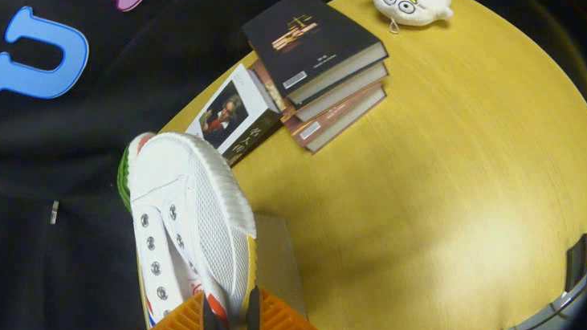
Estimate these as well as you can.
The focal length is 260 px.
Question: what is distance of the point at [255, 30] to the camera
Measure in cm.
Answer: Approximately 46.2 cm.

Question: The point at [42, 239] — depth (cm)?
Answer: Approximately 63.1 cm.

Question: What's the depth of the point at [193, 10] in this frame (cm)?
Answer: Approximately 54.2 cm.

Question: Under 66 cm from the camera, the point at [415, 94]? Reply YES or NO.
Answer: YES.

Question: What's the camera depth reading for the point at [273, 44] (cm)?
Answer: Approximately 41.6 cm.

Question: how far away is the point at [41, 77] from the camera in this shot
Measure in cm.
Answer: Approximately 45.3 cm.

